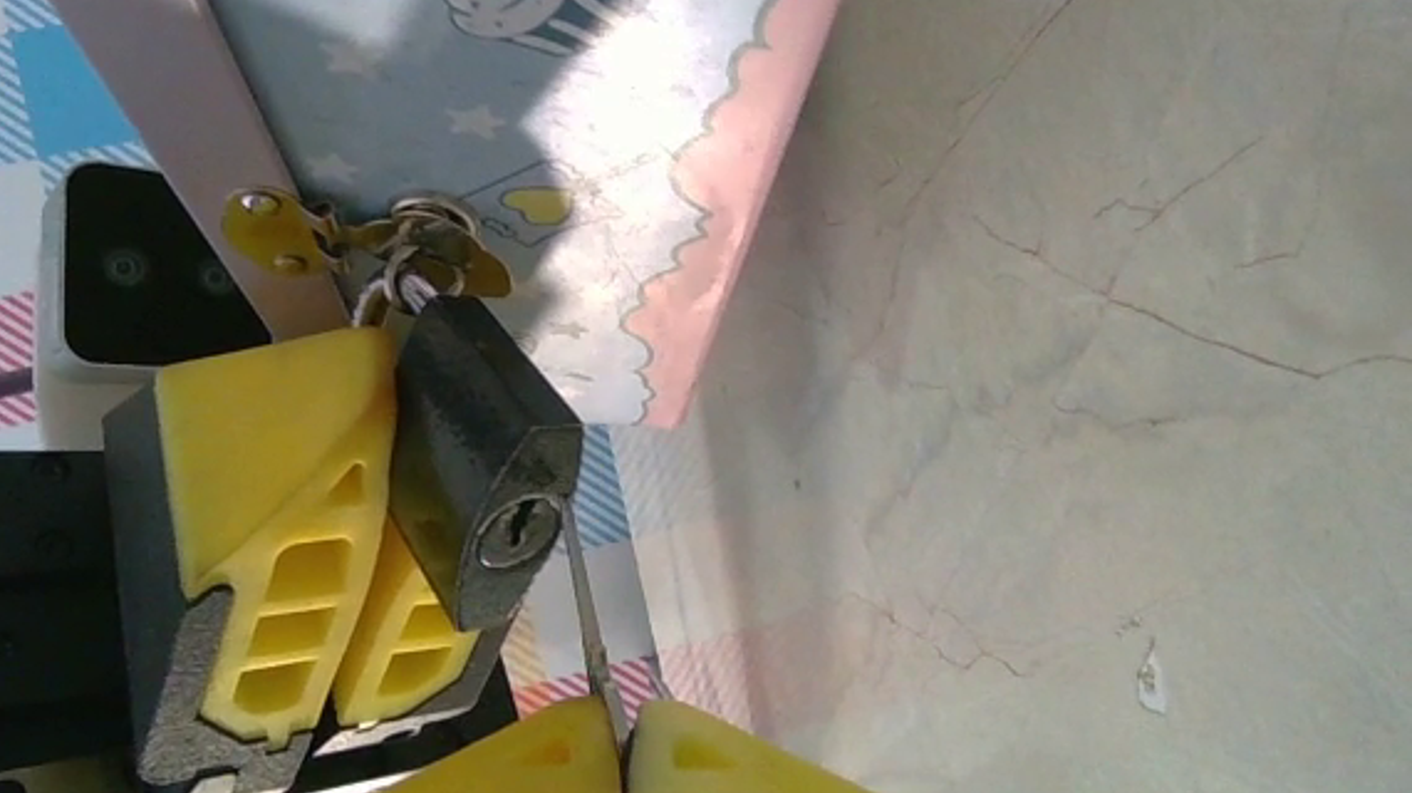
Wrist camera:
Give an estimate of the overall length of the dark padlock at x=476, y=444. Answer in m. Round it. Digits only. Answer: 0.04
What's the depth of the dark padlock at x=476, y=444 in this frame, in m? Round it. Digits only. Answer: 0.11
